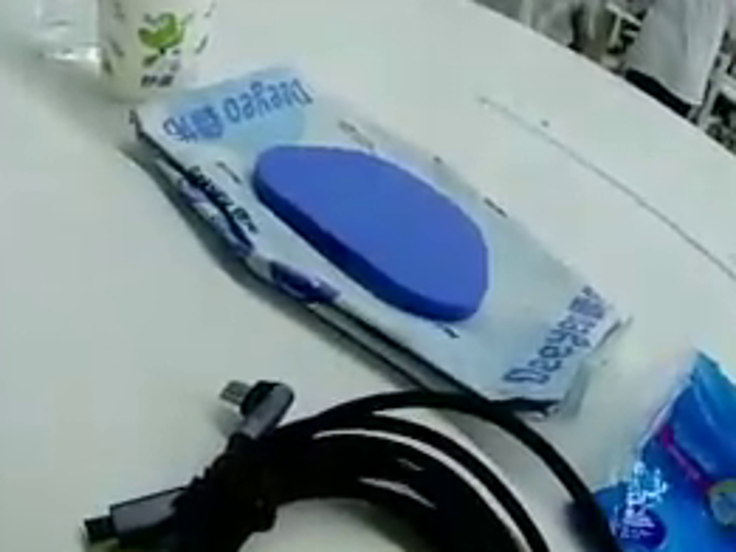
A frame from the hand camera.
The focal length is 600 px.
The image puts the point at (162, 359) at a depth of 16.3 centimeters.
Of the point at (624, 178) and the point at (494, 85), the more remote from the camera is the point at (494, 85).
Between the point at (641, 488) and the point at (415, 80), the more distant from the lens is the point at (415, 80).
Comparing the point at (466, 111) and the point at (80, 280), the smaller distance from the camera belongs to the point at (80, 280).
The distance from the point at (415, 80) to the point at (624, 178) is 18.7 centimeters.
